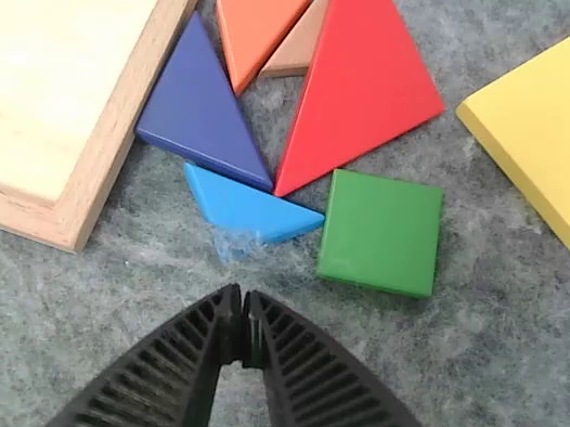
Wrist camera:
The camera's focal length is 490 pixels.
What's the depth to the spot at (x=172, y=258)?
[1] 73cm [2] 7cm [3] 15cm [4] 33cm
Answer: 3
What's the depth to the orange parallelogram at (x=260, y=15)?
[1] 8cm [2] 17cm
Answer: 2
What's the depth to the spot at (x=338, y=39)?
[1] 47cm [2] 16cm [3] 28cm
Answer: 2
